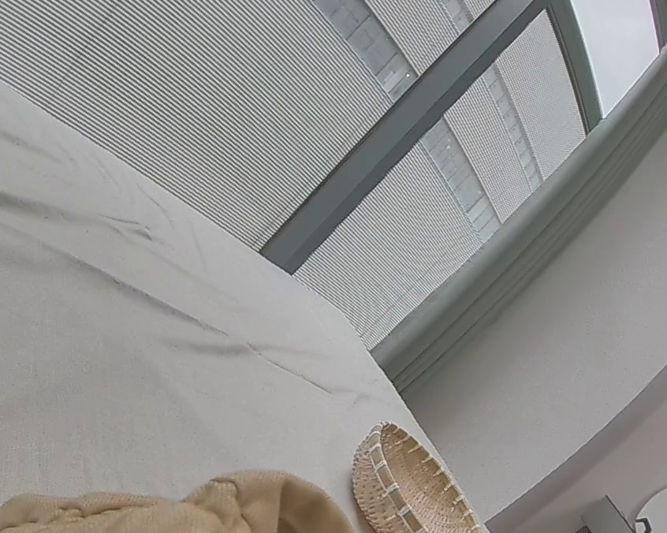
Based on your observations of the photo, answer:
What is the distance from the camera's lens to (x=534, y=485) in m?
1.621

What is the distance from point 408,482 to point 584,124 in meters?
2.041

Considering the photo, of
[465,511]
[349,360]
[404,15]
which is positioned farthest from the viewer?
[404,15]

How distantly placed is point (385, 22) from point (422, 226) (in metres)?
0.780

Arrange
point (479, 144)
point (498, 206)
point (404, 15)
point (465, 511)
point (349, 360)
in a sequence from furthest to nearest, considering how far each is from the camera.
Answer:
1. point (498, 206)
2. point (479, 144)
3. point (404, 15)
4. point (349, 360)
5. point (465, 511)

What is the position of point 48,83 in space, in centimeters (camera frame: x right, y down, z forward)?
(-72.4, -52.3, 88.7)

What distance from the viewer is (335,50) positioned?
129.3cm

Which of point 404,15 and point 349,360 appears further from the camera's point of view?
point 404,15

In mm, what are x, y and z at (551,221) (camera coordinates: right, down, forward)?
(1041, -233, 1912)

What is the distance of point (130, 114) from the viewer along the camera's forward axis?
1056mm

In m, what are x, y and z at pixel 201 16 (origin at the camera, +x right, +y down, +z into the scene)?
(-0.335, -0.717, 1.036)

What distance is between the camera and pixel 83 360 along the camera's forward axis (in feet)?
1.061

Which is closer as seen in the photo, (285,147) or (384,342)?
(285,147)

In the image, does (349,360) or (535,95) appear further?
(535,95)

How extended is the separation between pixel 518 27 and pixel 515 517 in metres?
2.191

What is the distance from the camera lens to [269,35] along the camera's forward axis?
116.2 cm

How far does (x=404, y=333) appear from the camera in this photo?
6.070 feet

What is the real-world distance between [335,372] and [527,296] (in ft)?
4.835

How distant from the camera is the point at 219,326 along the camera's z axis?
0.622 m

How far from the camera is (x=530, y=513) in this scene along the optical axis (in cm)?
196.5

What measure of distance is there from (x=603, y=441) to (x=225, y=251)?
6.420ft

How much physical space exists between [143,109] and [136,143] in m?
0.102

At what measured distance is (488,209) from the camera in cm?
184.9
